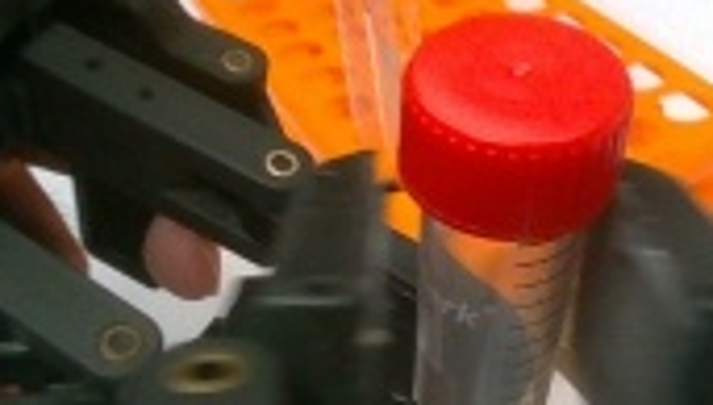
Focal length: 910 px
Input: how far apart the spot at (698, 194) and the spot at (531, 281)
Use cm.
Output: 23.8cm.
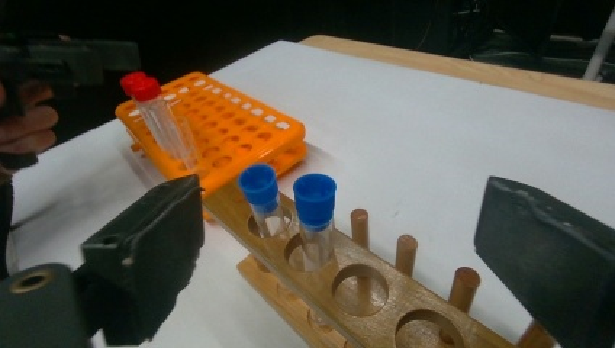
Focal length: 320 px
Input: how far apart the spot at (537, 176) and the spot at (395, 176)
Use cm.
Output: 11.7cm.
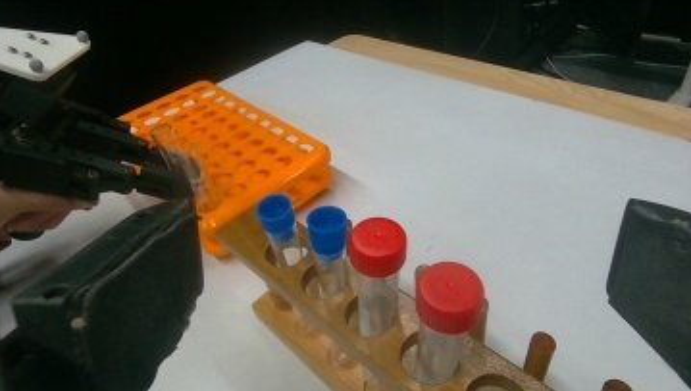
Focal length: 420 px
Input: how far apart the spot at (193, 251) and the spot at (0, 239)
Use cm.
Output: 32.0cm.
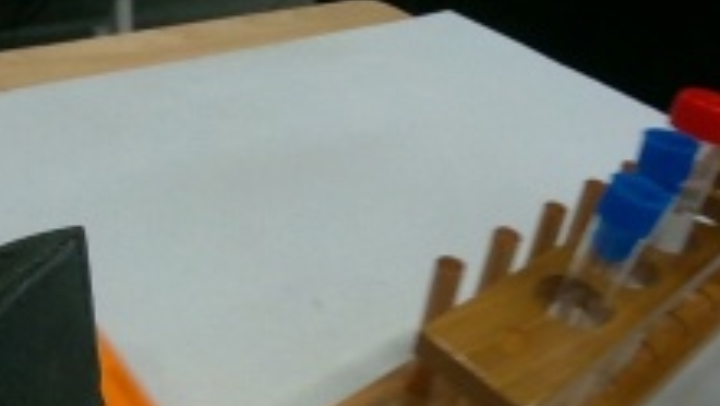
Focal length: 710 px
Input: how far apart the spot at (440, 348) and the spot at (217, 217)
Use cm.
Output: 19.7cm.
